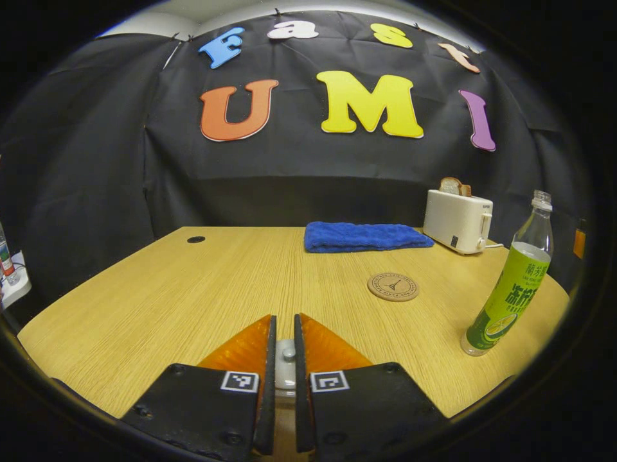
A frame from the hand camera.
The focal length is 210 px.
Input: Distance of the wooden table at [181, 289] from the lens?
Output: around 27.3 cm
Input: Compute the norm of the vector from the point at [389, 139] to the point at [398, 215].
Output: around 26.8 cm
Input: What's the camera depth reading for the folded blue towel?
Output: around 46.5 cm
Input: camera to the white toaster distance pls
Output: around 39.5 cm
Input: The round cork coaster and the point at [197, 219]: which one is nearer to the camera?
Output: the round cork coaster
